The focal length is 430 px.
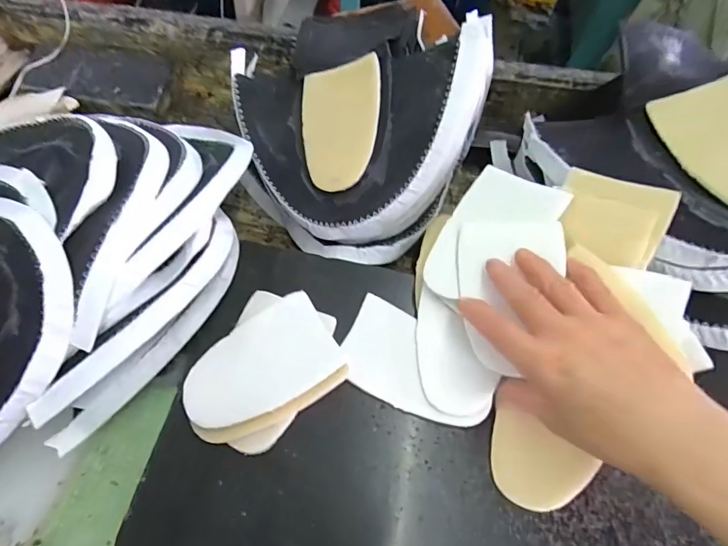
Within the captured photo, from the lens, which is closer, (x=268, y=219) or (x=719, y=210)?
(x=719, y=210)

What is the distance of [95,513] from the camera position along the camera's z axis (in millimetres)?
286

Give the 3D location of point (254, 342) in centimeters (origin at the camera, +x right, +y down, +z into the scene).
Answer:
(-8.0, 5.0, 30.4)

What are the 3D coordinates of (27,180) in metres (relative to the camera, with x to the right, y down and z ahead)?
(-0.244, -0.067, 0.288)

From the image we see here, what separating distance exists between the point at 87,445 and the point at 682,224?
0.452 metres

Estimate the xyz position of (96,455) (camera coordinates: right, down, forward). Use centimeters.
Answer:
(-20.1, 13.7, 30.3)

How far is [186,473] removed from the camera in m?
0.273

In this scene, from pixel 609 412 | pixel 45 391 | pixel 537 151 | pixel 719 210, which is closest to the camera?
pixel 609 412

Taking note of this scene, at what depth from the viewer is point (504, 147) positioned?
460 mm

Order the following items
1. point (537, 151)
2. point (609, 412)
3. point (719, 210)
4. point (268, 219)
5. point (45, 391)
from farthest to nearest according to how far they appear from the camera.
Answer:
point (268, 219)
point (537, 151)
point (719, 210)
point (45, 391)
point (609, 412)

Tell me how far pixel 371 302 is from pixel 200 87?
354 mm

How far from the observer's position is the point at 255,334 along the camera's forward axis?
1.010 feet

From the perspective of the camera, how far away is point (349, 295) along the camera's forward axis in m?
0.347

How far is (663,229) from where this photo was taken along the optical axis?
0.307 m

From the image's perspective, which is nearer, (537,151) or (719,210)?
(719,210)

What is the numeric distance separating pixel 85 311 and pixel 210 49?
1.083 ft

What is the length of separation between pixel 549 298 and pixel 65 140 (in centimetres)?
36.1

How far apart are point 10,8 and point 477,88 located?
1.718 feet

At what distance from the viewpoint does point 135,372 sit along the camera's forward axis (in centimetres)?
29.6

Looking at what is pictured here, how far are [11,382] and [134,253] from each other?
107 mm

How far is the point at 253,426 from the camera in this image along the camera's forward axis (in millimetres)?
286

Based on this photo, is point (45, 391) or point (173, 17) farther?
point (173, 17)

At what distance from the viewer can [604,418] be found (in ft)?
0.738
